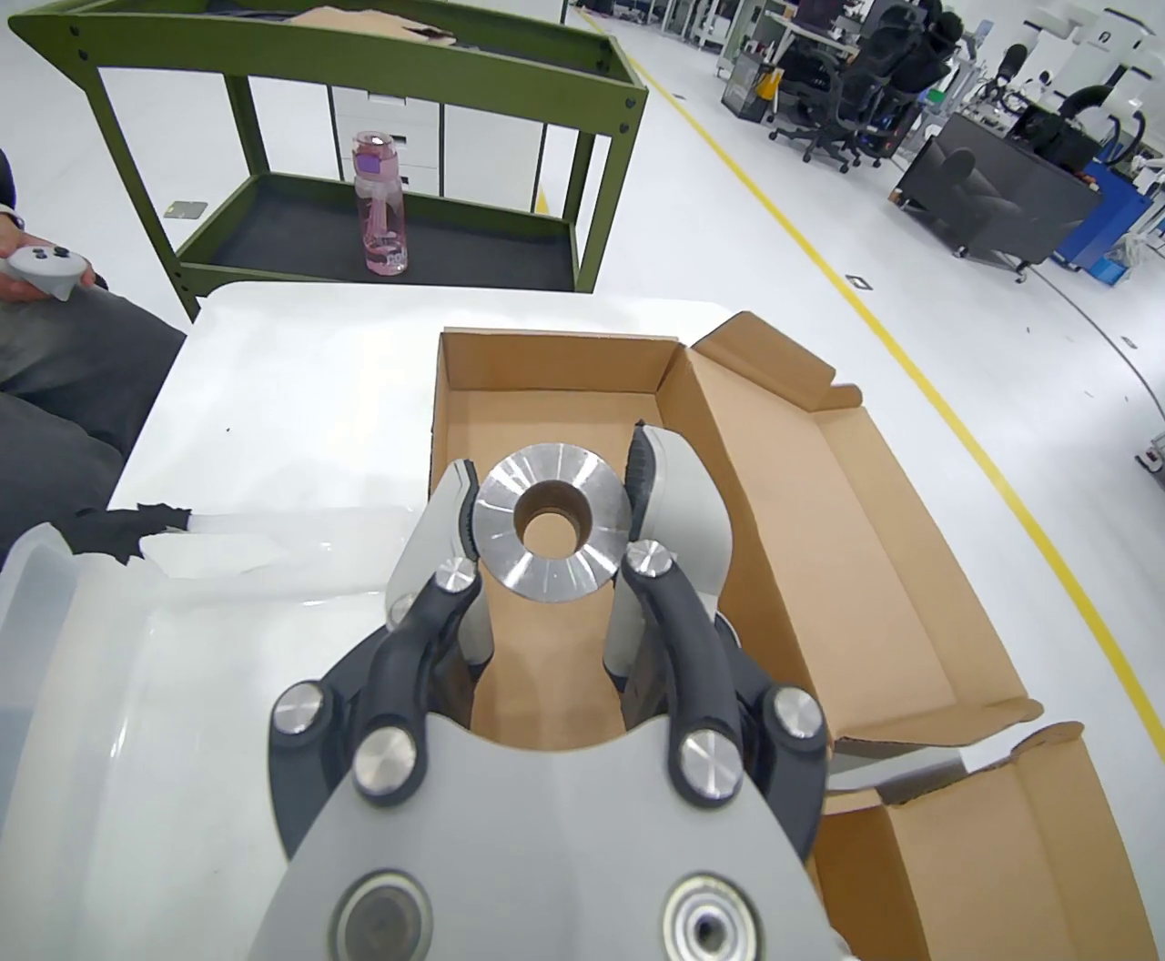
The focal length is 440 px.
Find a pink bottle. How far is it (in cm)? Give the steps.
Position in the image: (382, 205)
Opposite edges: (358, 207), (404, 200)
Span in the image = sqrt((404 - 358)^2 + (207 - 200)^2) = 47 px
True span ≈ 7.6 cm
Distance = focal length * true span / span in the image = 440 * 7.6 / 47 = 71.1 cm
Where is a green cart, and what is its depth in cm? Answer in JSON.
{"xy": [389, 64], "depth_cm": 45.1}
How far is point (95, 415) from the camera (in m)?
0.476
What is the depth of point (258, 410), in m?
0.368
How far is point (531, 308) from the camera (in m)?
0.497
